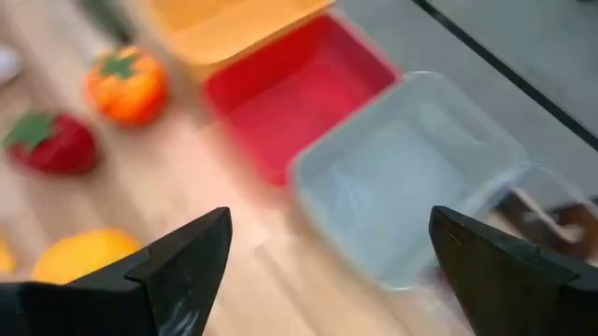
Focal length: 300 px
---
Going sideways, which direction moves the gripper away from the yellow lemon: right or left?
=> right
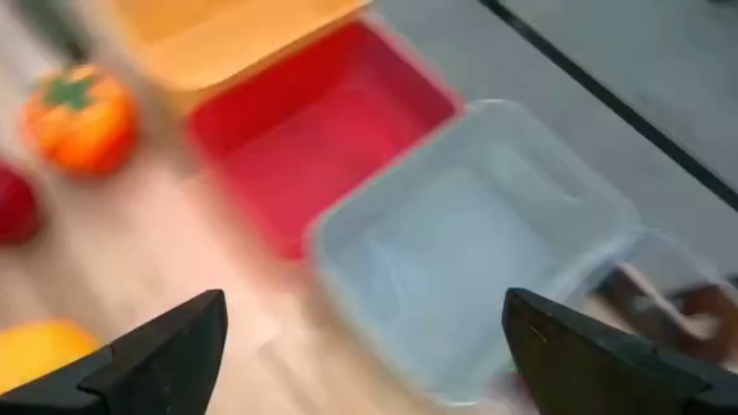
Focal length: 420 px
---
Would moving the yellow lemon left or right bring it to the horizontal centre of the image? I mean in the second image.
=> right
